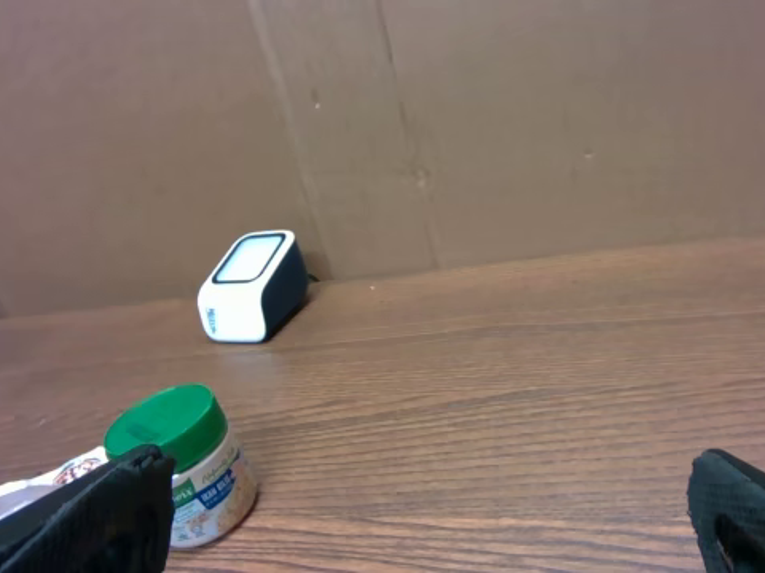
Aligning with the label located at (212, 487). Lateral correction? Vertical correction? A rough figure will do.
Left by 14 cm / down by 18 cm.
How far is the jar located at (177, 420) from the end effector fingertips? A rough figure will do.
Roughly 28 cm.
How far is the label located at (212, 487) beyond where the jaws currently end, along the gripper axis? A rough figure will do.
Roughly 16 cm.
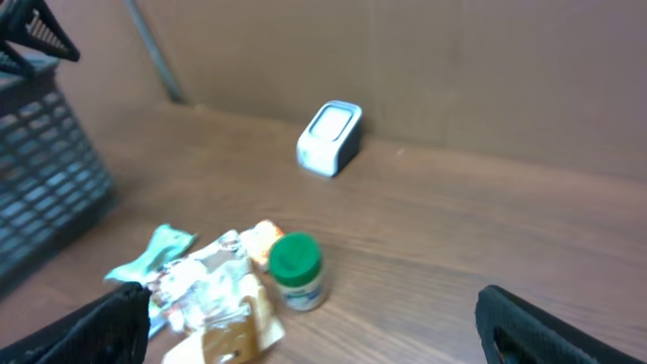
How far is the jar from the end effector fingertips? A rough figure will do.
Roughly 31 cm.
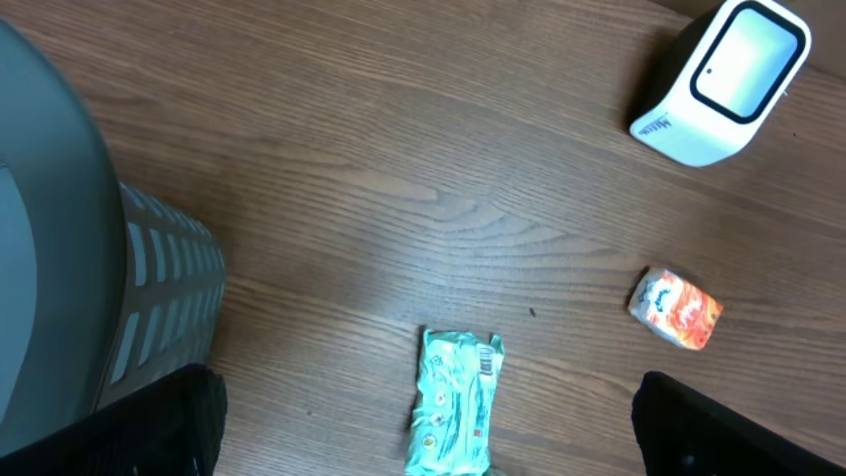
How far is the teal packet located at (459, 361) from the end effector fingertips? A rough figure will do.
Roughly 29 cm.
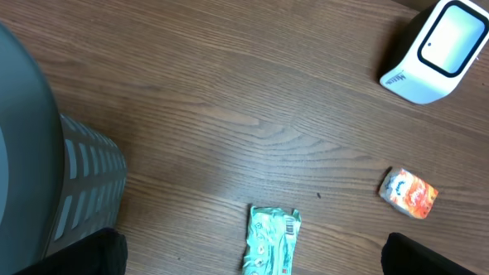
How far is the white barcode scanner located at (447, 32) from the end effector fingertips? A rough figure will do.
Roughly 42 cm.
